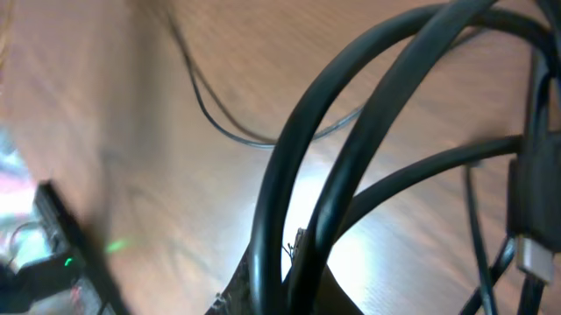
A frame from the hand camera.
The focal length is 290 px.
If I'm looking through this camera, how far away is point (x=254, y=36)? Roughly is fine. 29 centimetres
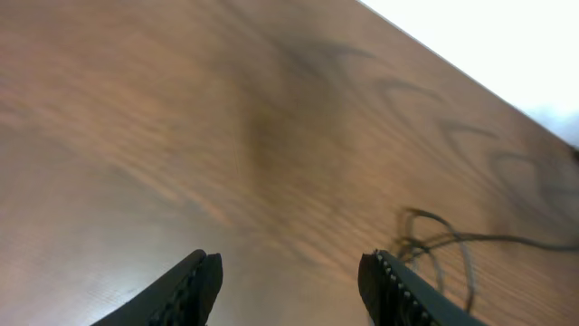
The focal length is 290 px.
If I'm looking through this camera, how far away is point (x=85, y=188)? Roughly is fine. 28 centimetres
